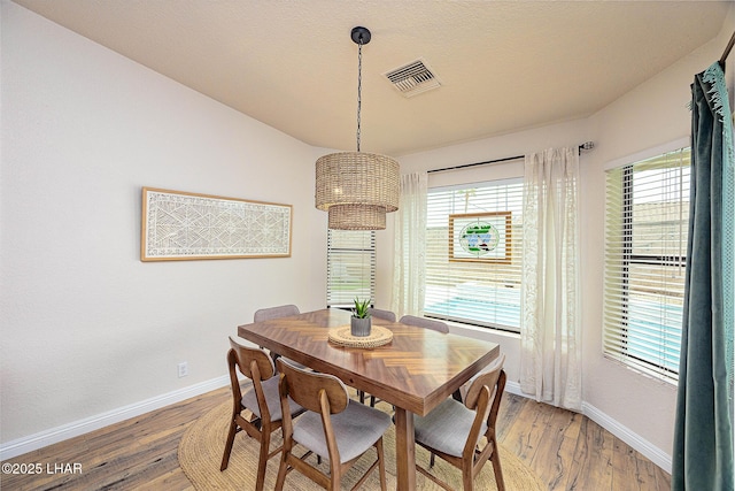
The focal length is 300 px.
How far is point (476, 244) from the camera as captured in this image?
3246mm

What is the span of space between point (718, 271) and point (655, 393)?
122 centimetres

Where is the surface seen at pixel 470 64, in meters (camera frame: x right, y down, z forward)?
(0.70, -1.23, 2.03)

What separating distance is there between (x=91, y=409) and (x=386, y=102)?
3.33 m

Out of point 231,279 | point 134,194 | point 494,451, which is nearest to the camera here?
point 494,451

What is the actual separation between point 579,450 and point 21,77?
4502mm

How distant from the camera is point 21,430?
194cm

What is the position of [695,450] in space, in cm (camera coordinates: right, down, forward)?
(152, 95, 138)

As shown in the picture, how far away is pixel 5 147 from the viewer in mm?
1860

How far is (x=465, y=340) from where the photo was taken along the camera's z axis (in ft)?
6.70

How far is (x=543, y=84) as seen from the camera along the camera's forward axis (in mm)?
2199

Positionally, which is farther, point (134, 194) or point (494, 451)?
point (134, 194)

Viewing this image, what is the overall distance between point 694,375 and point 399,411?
4.60ft

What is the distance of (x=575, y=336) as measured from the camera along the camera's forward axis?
2.60 m

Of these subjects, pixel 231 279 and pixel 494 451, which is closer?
pixel 494 451

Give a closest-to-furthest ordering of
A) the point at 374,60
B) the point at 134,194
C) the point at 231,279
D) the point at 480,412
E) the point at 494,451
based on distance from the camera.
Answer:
1. the point at 480,412
2. the point at 494,451
3. the point at 374,60
4. the point at 134,194
5. the point at 231,279

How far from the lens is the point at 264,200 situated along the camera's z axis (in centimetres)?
331

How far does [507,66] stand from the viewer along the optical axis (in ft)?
6.64

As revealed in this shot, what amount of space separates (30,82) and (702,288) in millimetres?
4004

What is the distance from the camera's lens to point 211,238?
2.84m

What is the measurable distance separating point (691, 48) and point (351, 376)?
2.72 meters

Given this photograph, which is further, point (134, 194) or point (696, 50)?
point (134, 194)

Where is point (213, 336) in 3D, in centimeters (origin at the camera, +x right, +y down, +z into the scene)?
(-150, 88, 291)
